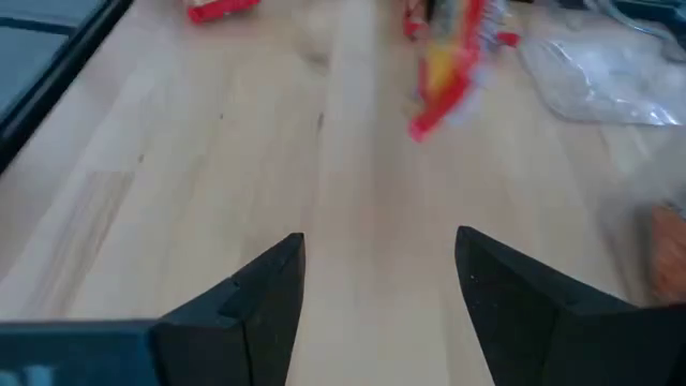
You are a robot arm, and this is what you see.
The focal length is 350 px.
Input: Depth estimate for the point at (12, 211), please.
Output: 23.8 cm
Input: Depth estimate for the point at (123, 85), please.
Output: 31.7 cm
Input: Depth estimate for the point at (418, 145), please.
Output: 31.6 cm
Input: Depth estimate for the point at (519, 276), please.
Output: 7.1 cm
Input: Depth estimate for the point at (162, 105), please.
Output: 30.9 cm
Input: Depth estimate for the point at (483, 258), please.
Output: 8.6 cm
